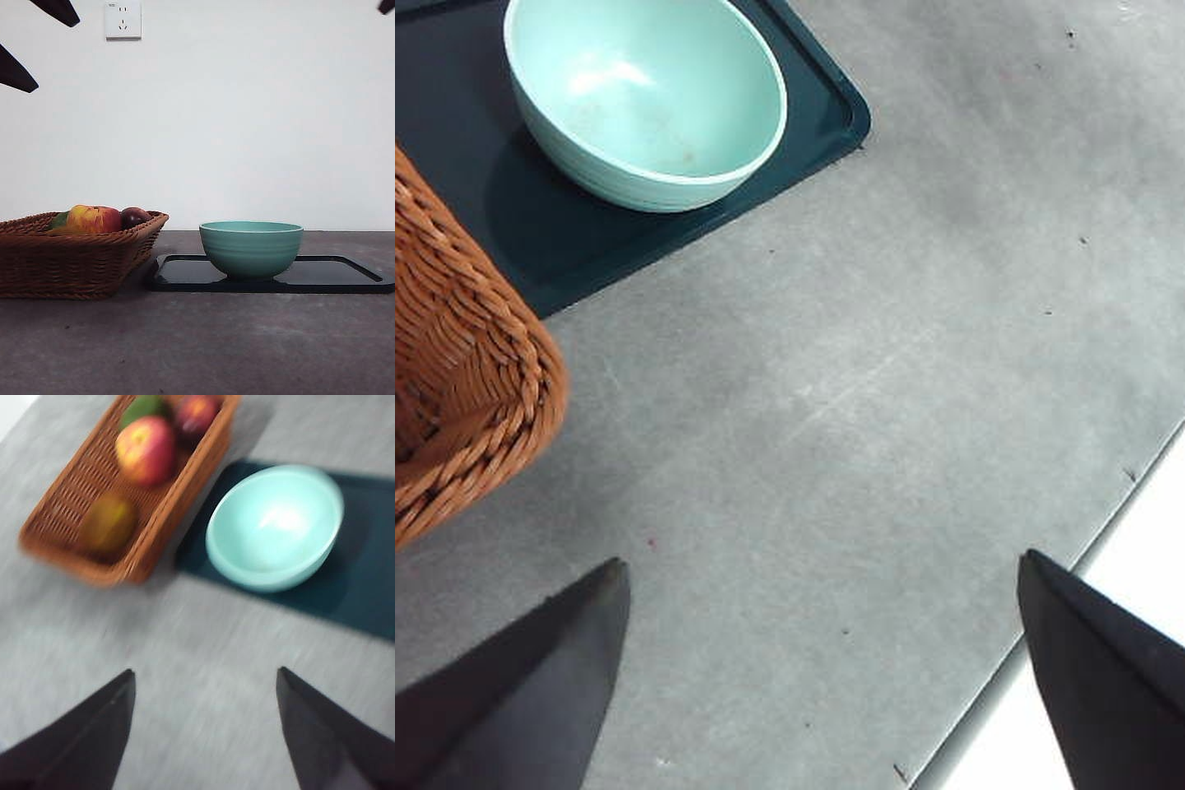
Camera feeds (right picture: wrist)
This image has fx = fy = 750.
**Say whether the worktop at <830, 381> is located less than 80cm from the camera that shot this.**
Yes

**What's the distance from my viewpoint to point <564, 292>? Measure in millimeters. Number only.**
328

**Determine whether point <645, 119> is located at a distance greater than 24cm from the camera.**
Yes

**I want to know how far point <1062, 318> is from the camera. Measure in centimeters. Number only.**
45.2

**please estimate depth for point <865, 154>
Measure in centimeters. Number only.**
43.9

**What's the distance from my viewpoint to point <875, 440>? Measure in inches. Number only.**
14.4

